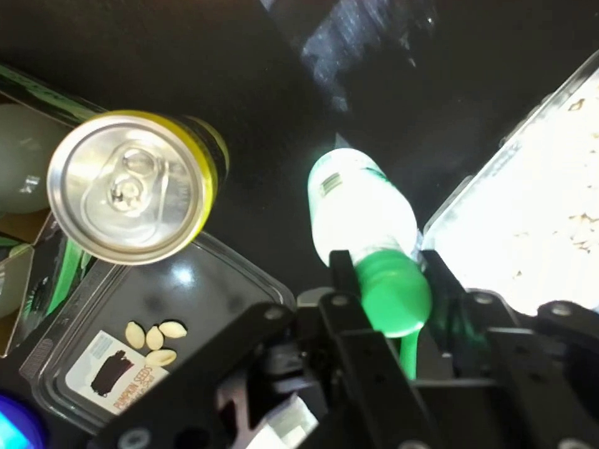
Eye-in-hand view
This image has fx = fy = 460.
The distance from the camera to the dark container labelled pumpkin seeds near (166,292) is 0.327 metres.
Seen from the camera, the spot at pixel (140,346) lies at a depth of 0.331 metres.
Along the camera's viewing axis, the spot at pixel (500,351) is 0.096 metres out.
Straight-line distance, the spot at pixel (500,351) to the dark container labelled pumpkin seeds near (166,292): 0.269 metres.
The picture puts the spot at pixel (328,151) at a depth of 0.315 metres.
Of the spot at pixel (236,357) and the spot at pixel (135,59), the camera is farther from the spot at pixel (135,59).
The spot at pixel (327,221) lies at roughly 0.205 metres from the camera.
The segment joining the spot at pixel (135,59) and the spot at pixel (236,357) has a length of 0.248 metres.
